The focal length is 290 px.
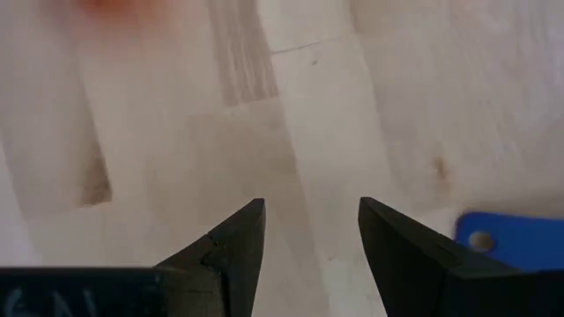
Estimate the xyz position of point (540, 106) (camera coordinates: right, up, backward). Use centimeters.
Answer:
(13.1, 2.8, -14.4)

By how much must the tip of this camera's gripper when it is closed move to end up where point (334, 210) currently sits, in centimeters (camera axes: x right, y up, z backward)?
(1.5, -0.7, -3.5)

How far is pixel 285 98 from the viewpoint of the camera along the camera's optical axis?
142 millimetres

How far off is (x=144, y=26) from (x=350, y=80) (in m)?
0.105

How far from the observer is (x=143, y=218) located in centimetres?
14.2

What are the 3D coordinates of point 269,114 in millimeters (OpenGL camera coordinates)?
(-7, 23, -142)

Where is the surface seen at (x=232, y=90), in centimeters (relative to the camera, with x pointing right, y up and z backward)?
(-2.5, 3.5, -14.1)

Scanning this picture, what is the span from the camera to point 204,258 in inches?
2.41

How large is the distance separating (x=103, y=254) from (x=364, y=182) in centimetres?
13.6

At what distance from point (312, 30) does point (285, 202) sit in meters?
0.086

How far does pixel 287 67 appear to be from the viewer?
0.141 m

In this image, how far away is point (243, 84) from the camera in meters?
0.141

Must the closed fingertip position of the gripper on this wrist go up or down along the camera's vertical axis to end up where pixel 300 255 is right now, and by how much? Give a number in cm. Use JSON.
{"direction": "down", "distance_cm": 3.0}

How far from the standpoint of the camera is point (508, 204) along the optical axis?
14.5 centimetres

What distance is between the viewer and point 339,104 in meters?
0.142

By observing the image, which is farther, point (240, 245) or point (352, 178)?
point (352, 178)

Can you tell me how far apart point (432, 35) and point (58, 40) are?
0.185 m

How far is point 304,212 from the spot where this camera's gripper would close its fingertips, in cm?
3.5

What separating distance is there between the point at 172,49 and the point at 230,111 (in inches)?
1.64

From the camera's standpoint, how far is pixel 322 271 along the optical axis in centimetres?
14.5

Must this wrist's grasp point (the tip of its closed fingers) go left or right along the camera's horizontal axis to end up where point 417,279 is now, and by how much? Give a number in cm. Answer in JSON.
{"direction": "right", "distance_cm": 2.1}

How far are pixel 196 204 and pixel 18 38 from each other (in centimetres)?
11.9

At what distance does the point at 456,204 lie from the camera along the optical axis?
0.145 m

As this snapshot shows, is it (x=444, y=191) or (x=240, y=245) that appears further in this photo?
(x=444, y=191)

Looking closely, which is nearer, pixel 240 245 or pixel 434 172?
pixel 240 245
